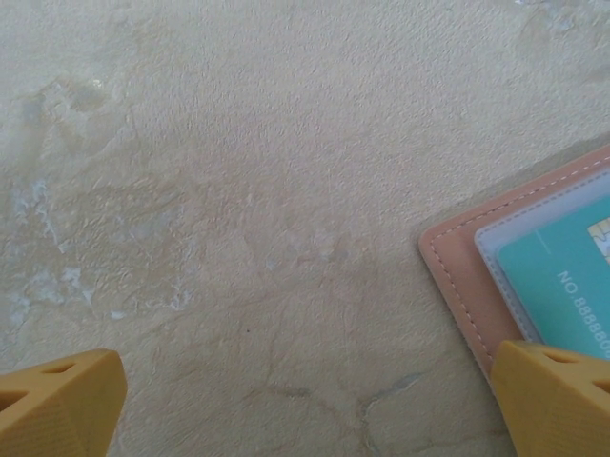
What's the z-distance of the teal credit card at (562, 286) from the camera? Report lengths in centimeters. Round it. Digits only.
9
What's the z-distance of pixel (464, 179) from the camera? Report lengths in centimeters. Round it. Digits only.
11
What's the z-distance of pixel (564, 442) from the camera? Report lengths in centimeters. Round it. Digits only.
7
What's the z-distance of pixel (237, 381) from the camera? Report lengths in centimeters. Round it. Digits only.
11
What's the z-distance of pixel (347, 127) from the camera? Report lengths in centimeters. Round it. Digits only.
11
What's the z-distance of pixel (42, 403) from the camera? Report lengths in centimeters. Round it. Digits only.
7
